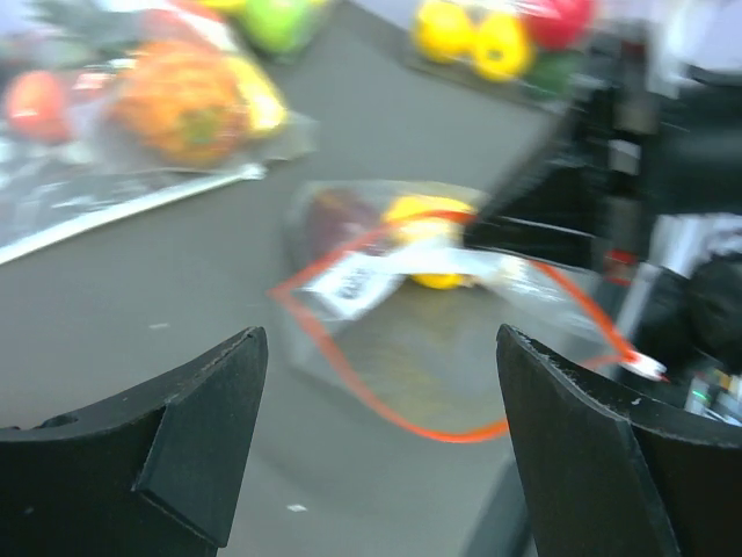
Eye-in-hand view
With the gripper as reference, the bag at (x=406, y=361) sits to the right.
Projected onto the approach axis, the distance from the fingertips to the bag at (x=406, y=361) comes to 4.8 inches.
